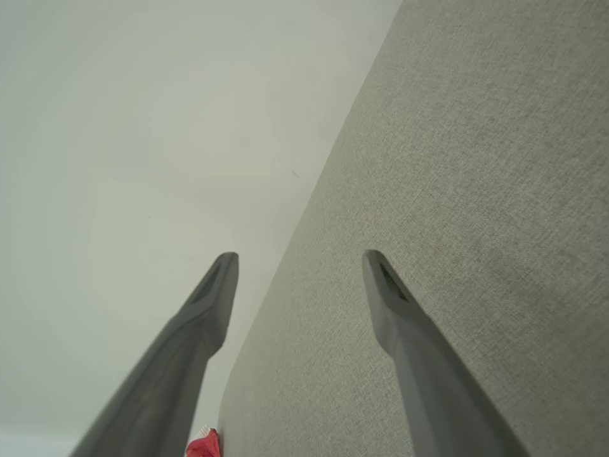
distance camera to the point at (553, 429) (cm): 11.2
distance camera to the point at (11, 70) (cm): 49.8
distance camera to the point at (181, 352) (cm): 7.3
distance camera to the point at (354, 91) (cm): 56.2
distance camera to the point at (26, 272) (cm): 69.2
